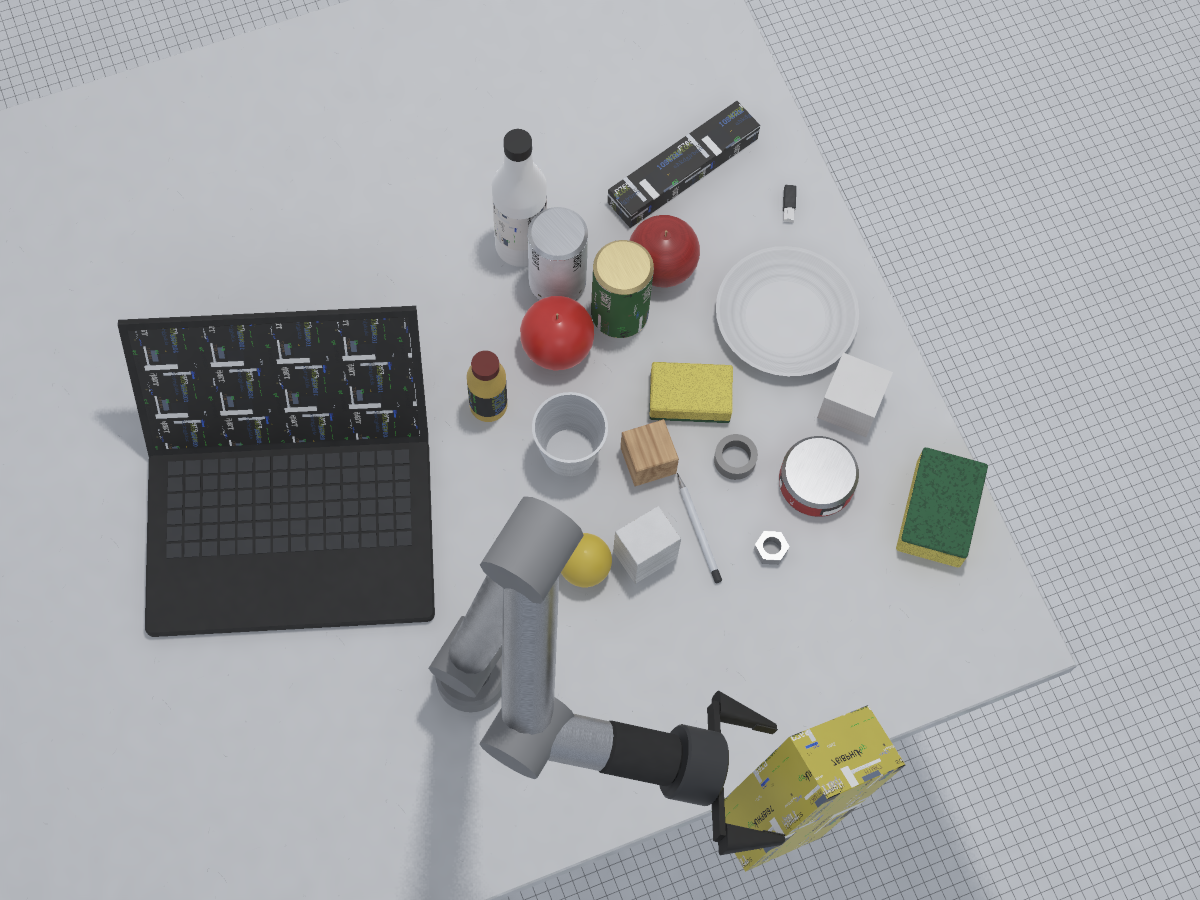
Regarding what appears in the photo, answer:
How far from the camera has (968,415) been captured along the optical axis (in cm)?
290.0

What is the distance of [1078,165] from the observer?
3065 mm

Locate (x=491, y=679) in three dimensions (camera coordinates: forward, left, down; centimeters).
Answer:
(195.1, 11.3, 23.9)

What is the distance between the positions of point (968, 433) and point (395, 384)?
46.58 inches

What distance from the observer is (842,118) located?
3086 millimetres

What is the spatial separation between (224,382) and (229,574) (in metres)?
0.206

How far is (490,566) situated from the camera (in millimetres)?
1428

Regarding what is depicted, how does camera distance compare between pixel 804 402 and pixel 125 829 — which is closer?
pixel 125 829

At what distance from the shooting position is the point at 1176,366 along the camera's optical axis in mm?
2939

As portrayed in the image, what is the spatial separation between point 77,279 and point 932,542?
3.306 ft

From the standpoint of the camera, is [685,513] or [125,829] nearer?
[125,829]

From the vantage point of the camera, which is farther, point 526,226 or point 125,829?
point 526,226

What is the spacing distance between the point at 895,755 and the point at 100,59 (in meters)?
2.032

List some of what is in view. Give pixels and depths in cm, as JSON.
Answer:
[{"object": "pen", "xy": [699, 531], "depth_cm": 204.3}, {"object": "sponge", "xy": [942, 507], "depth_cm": 202.7}]

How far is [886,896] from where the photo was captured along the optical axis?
2633 mm

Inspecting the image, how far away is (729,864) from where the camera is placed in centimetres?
264.4

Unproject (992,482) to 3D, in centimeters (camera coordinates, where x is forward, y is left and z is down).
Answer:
(286.1, -59.9, 5.0)

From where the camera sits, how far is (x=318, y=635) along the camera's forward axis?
1.999 metres
